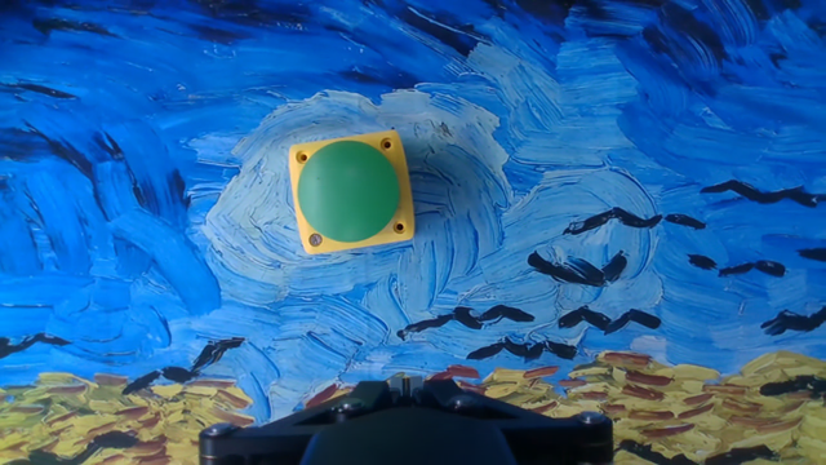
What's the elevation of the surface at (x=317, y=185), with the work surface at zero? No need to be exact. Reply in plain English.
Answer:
Relative to the work surface, the height of the surface at (x=317, y=185) is 87 mm.
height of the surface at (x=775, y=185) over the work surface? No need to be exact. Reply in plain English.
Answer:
The surface at (x=775, y=185) is 0 mm above the work surface.
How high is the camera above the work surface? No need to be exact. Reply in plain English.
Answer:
The camera is 427 mm above the work surface.
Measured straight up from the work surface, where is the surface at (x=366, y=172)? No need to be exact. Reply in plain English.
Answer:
Relative to the work surface, the height of the surface at (x=366, y=172) is 86 mm.
